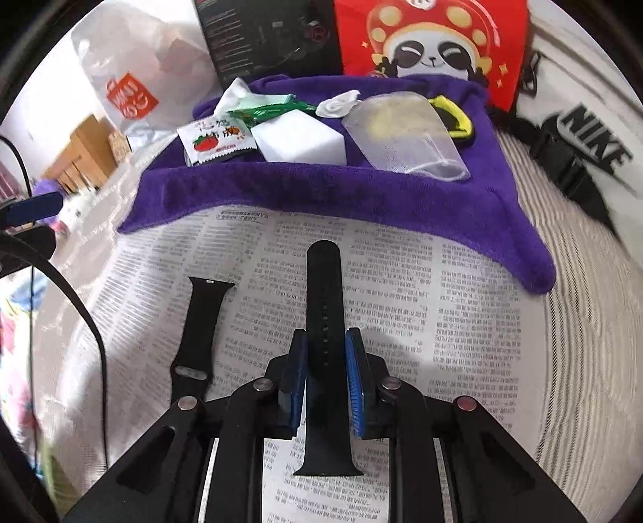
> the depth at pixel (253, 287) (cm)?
15.0
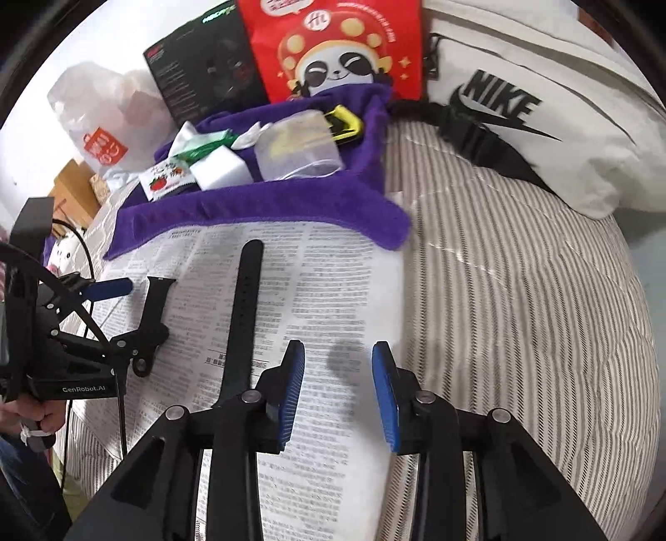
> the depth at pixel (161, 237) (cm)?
24.4
